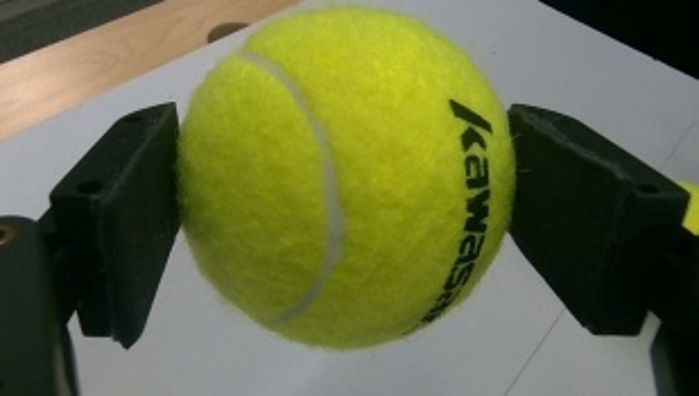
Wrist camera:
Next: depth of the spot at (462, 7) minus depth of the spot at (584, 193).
About 37.1 centimetres
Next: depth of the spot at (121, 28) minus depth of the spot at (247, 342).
About 16.9 centimetres
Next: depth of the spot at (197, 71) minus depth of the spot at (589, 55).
About -9.0 centimetres
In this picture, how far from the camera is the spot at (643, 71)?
About 43.3 centimetres
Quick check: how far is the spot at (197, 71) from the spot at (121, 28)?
About 11.5 centimetres
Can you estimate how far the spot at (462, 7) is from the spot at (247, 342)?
About 36.5 centimetres
